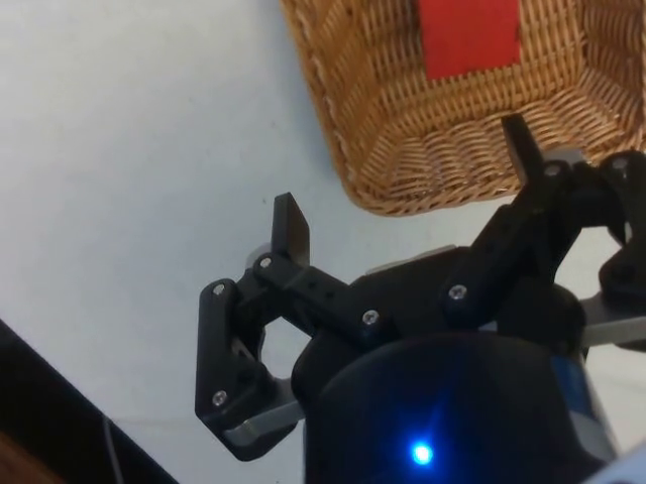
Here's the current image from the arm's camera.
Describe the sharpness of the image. Slightly soft and blurry
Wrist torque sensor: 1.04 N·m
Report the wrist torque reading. The wrist torque reading is 1.04 N·m.
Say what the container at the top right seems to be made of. Woven wicker
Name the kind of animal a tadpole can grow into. A tadpole can grow into a frog or a toad.
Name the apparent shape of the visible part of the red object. Roughly rectangular
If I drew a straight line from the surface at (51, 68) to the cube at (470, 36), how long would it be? around 0.273 meters
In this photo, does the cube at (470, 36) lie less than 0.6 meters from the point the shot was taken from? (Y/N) Y
